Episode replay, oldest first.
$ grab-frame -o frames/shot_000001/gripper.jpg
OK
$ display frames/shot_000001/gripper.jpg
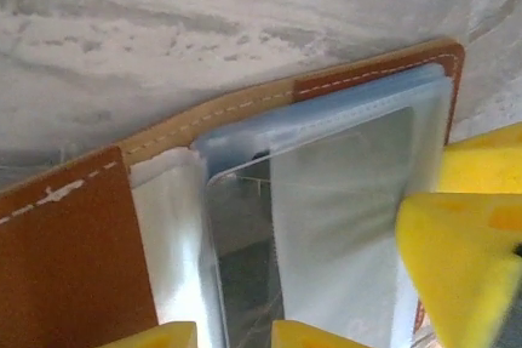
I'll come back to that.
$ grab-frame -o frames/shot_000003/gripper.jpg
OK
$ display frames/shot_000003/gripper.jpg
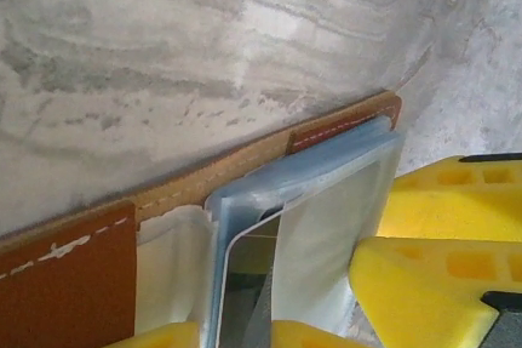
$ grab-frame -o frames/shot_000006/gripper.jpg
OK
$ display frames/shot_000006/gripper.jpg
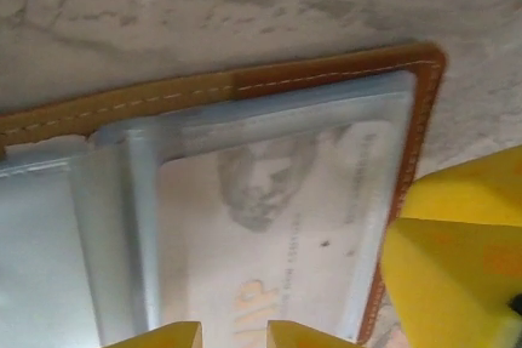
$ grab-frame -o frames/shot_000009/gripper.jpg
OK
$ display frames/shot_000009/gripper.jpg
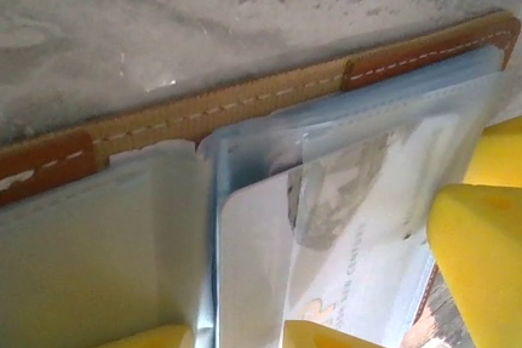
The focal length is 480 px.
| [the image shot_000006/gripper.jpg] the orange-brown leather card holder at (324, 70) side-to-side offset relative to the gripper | 2 cm right |
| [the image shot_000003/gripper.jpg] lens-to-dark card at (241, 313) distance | 10 cm |
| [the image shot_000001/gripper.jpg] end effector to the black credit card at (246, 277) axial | 1 cm |
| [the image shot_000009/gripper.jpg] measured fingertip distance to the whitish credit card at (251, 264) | 2 cm |
